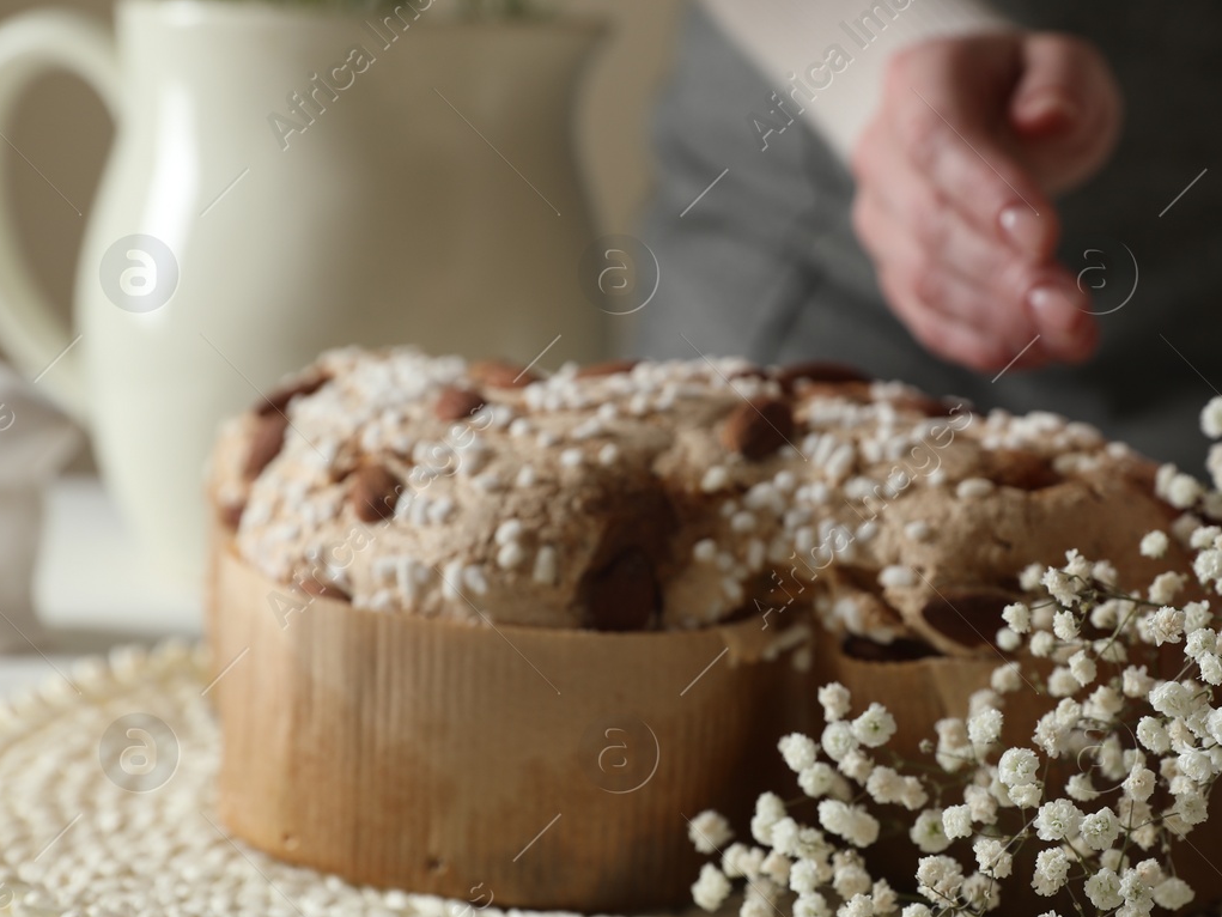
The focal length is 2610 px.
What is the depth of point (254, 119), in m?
0.793
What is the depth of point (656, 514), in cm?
57.8
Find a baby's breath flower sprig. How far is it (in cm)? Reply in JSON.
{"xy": [1107, 797], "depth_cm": 56.0}
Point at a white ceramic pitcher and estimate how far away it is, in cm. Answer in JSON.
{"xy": [274, 213], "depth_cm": 80.1}
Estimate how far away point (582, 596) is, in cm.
56.7
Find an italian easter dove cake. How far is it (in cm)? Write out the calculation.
Position in the image: (600, 602)
Edges: (217, 686), (1167, 472)
Size in pixels = sqrt((1167 - 217)^2 + (686 - 472)^2) = 974 px
Real size ≈ 21.6 cm
Distance = focal length * real size / size in pixels = 2610 * 21.6 / 974 = 57.9 cm
